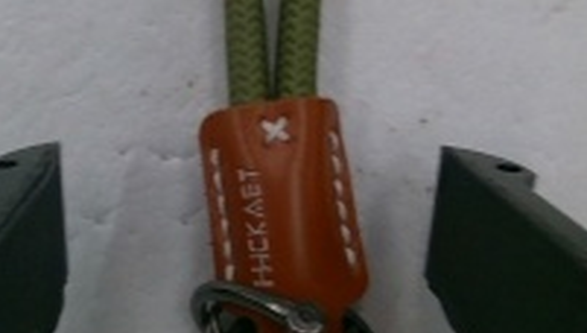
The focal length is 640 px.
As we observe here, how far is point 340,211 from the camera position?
0.100m

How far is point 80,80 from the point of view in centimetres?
10.7

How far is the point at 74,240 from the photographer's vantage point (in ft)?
0.352

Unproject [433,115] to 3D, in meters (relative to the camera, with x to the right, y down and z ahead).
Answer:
(0.023, -0.009, 0.114)

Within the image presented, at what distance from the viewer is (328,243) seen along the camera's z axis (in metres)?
0.099

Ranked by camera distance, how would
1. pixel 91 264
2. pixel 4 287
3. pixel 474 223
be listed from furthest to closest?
pixel 91 264, pixel 474 223, pixel 4 287

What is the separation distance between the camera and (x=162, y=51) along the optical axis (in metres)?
0.108

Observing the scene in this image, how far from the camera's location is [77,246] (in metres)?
0.107

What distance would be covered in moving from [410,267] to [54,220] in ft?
0.201

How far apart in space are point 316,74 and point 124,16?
35 mm

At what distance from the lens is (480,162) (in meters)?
0.093

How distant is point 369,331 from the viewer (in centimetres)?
10.5

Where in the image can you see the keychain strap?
(281,203)

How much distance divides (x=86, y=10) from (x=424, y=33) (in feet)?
0.192

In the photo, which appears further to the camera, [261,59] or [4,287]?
[261,59]

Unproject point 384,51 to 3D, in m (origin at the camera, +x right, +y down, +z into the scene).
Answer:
(0.015, -0.020, 0.112)

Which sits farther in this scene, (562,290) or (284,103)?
(284,103)

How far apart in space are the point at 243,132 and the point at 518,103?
0.049 metres
